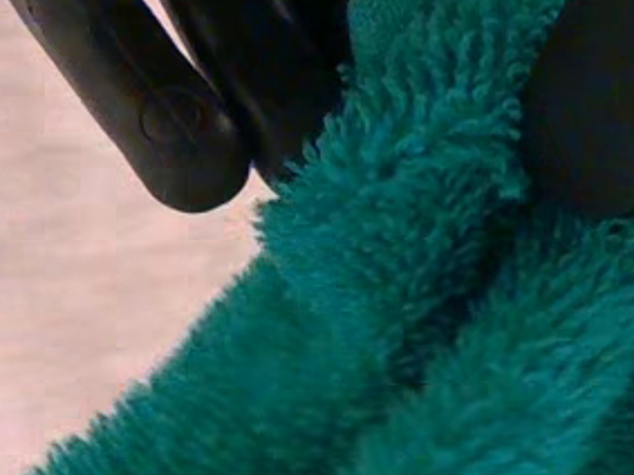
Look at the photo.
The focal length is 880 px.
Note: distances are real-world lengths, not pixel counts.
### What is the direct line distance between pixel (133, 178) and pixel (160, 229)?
0.041 meters

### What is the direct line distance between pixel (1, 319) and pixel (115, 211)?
0.103 meters

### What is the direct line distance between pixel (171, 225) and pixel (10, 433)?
0.175 meters

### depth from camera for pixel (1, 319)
0.595 meters

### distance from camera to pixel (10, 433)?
0.593 meters

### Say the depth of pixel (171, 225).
0.654 meters

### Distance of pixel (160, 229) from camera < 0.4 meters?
No

